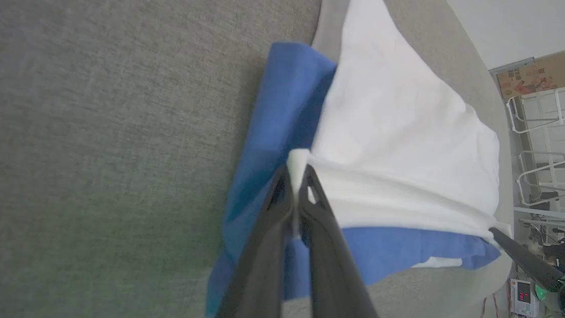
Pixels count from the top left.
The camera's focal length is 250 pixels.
> please estimate depth for the spot seen at <398, 133>
0.201 m
> i need the depth for the point at <189, 281>
0.110 m
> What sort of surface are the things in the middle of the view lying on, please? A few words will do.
A plain greyish surface
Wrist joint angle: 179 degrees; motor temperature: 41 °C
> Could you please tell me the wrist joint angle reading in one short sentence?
The wrist joint angle is 179 degrees.
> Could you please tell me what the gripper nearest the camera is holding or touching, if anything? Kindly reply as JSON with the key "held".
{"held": "white cloth"}
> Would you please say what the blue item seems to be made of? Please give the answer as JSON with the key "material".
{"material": "fabric"}
